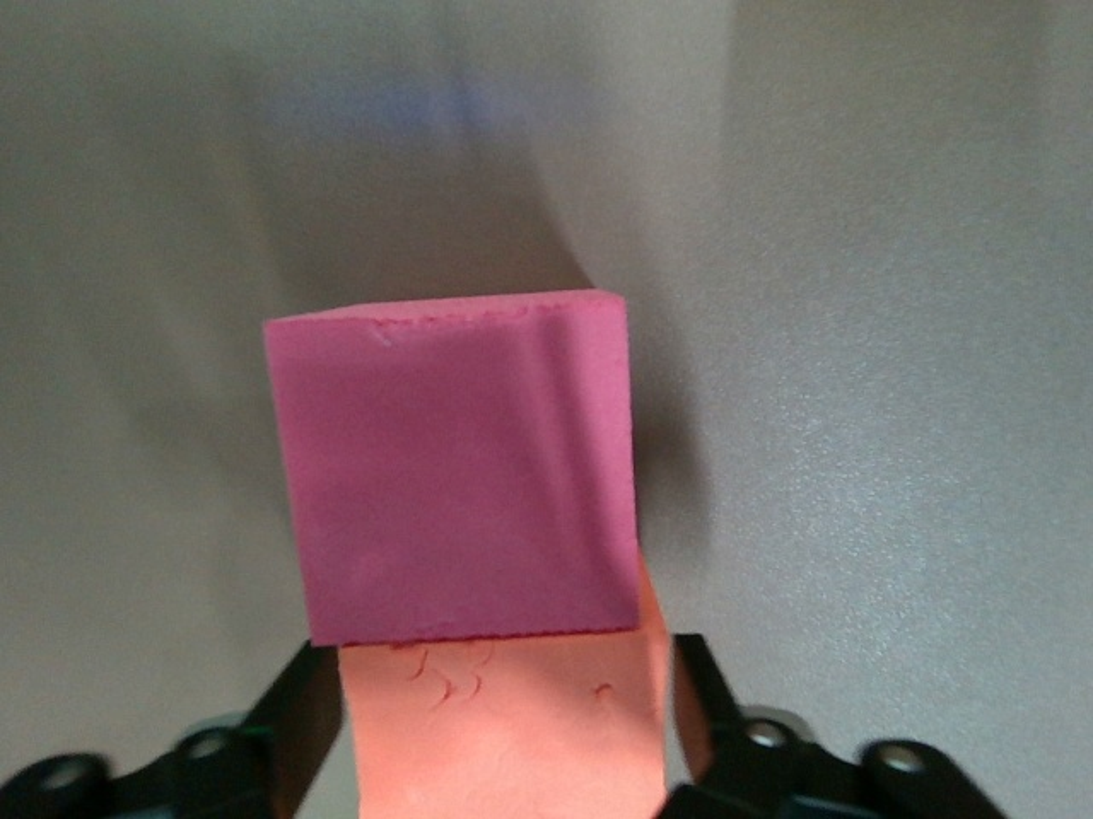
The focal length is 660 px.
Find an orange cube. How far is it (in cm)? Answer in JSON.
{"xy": [504, 724], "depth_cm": 12.3}
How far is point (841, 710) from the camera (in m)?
0.181
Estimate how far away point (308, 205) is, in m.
0.166
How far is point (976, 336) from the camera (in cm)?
15.6
